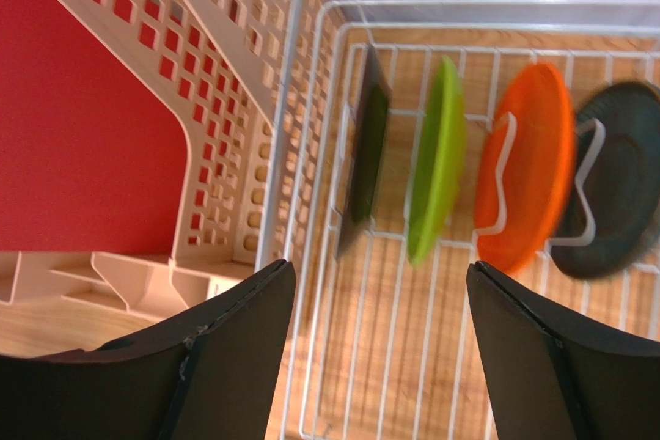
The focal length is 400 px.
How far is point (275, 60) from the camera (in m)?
0.27
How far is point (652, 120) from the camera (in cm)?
23.6
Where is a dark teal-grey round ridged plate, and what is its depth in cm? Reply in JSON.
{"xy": [632, 187], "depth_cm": 24.3}
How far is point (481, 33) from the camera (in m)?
0.36
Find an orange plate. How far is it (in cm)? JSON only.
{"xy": [542, 157], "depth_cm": 22.9}
